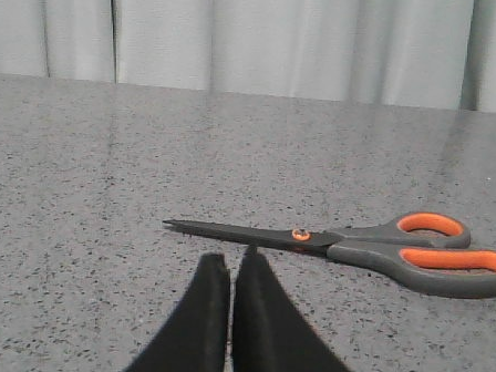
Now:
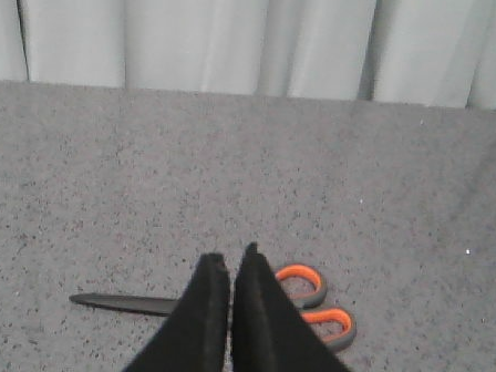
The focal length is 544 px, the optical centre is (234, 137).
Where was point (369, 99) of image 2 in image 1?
[473, 108]
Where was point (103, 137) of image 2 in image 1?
[191, 119]
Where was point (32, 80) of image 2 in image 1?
[120, 81]
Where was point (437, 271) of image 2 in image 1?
out of view
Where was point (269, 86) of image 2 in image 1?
[361, 96]
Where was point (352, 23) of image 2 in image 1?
[451, 20]
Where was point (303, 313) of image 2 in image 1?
[447, 251]
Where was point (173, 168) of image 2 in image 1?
[267, 143]
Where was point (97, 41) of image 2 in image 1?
[186, 38]
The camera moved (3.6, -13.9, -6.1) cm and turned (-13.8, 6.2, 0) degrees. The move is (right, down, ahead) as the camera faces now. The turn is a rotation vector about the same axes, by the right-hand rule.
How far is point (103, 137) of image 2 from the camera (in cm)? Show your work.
Same point in image 1: (191, 119)
Lens distortion: small
Corrected for the turn = (191, 119) rotated by (13.8, -6.2, 0) degrees = (128, -17)
Shift in y = -17 − 137 = -154 px
Pixels from centre = -17 − 137 = -154 px
Depth = (focal length × move down − pixels from centre × move ahead) ÷ shift = (544 × (-13.9) − (-154) × (-6.1)) ÷ (-154) = (-7561.6 − 939.4) ÷ (-154) = -8501 ÷ (-154) = 55.2 cm
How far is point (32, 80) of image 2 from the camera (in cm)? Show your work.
Same point in image 1: (120, 81)
Lens distortion: small
Corrected for the turn = (120, 81) rotated by (13.8, -6.2, 0) degrees = (48, -62)
Shift in y = -62 − 80 = -142 px
Pixels from centre = -62 − 137 = -199 px
Depth = (focal length × move down − pixels from centre × move ahead) ÷ shift = (544 × (-13.9) − (-199) × (-6.1)) ÷ (-142) = (-7561.6 − 1213.9) ÷ (-142) = -8775.5 ÷ (-142) = 61.8 cm
